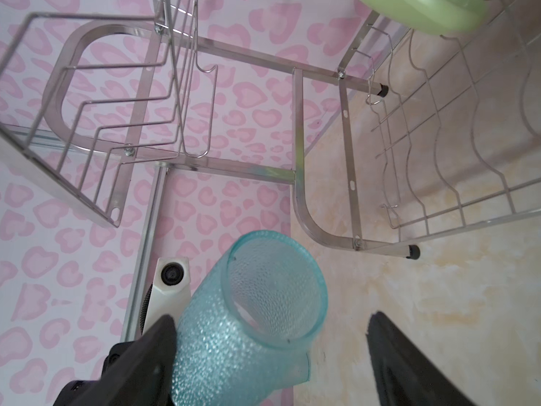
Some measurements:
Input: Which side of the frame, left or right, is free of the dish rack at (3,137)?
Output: right
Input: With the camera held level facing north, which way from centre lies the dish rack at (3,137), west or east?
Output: west
